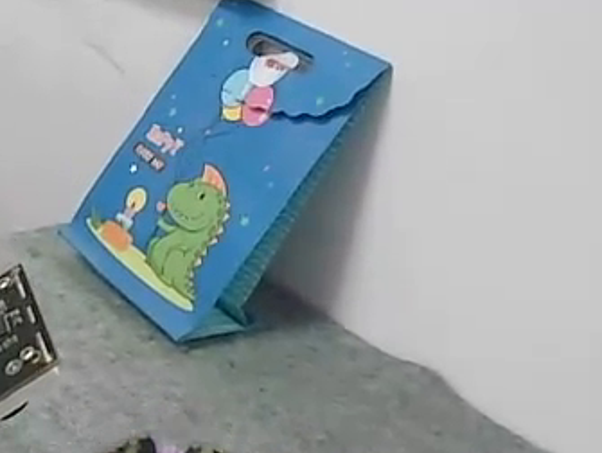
Pick the farther one: the surface at column 340, row 423 or the blue gift bag at pixel column 225, row 175.
Answer:
the blue gift bag at pixel column 225, row 175
depth check: the surface at column 216, row 425 beyond the surface at column 254, row 117?
Answer:
no
If I'm looking through this camera, how far away is the surface at column 151, row 302?
Answer:
65.3 cm
Give me the range from the camera to the surface at column 157, row 225.
Answer:
69.4 cm
Quick check: how far is the blue gift bag at pixel column 225, row 175 from the surface at column 254, row 117?
Answer:
6.1 cm
Compute the depth of the surface at column 97, row 8 in camera coordinates.
Answer:
97.1 cm
How far into the scene is the surface at column 283, row 74, counting from the camera?
Answer:
72.1 cm
What's the distance between the surface at column 151, row 302 and the surface at column 97, row 8?
Answer:
46.7 cm
